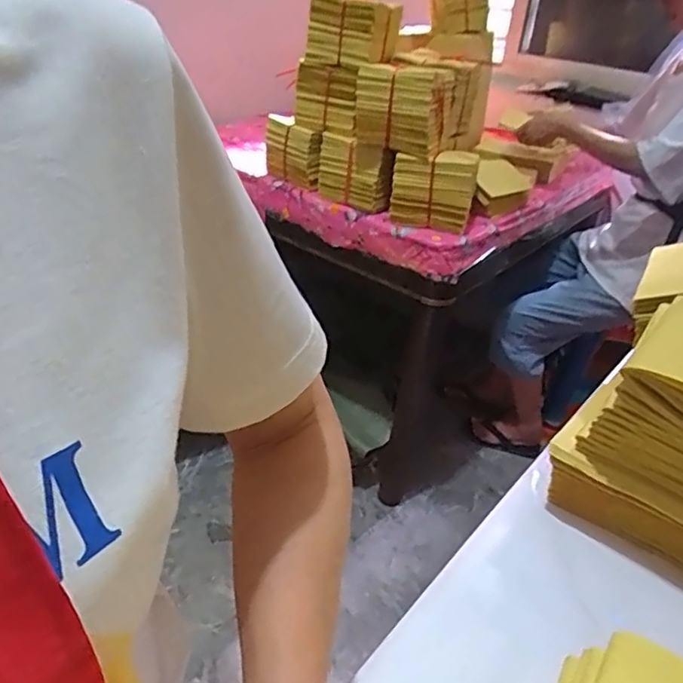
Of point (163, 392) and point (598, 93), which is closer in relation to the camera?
point (163, 392)

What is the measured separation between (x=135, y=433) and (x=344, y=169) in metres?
1.273

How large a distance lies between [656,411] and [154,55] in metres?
0.408

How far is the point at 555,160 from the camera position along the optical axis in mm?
1692

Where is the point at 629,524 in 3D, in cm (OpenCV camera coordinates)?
(24.4, 15.5, 51.1)

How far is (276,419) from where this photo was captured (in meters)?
0.341

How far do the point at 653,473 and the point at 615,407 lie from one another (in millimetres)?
67

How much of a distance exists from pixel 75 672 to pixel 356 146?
1.295m

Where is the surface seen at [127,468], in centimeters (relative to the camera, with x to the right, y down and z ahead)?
(-6.2, 3.7, 17.5)

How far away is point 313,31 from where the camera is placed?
1322 mm

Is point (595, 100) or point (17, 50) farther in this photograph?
point (595, 100)

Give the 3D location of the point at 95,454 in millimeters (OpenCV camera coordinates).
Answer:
(-68, 31, 167)

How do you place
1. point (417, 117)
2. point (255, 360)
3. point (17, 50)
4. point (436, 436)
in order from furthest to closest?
point (436, 436)
point (417, 117)
point (255, 360)
point (17, 50)

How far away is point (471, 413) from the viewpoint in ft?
6.524

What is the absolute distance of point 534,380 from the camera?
180.2 cm

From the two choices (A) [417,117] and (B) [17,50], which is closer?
(B) [17,50]

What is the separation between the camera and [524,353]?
1.714 m

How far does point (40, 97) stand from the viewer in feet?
0.563

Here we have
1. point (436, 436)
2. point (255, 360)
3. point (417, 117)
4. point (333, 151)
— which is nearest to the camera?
point (255, 360)

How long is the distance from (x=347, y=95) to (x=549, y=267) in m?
0.822

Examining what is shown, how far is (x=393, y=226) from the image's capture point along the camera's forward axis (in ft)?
4.337

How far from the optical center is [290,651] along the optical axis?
27.7 centimetres

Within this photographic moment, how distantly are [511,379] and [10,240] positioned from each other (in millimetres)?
1733
